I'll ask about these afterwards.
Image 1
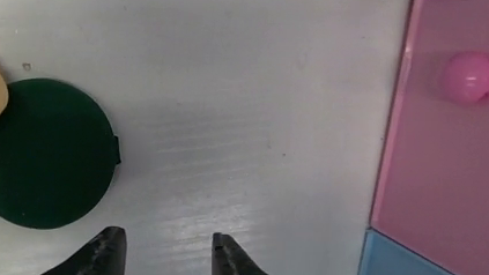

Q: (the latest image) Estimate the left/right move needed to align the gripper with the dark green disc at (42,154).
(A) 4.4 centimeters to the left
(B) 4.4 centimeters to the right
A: A
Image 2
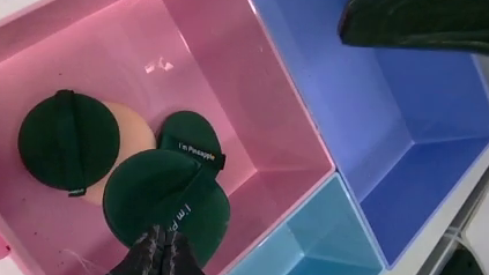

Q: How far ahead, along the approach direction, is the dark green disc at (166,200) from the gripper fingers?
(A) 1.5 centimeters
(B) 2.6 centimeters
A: A
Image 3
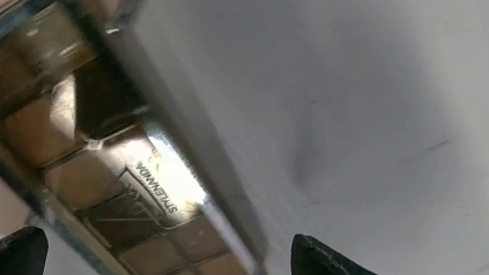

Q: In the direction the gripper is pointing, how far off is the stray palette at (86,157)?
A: 1.4 centimeters
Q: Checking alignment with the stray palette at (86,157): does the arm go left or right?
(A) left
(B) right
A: A
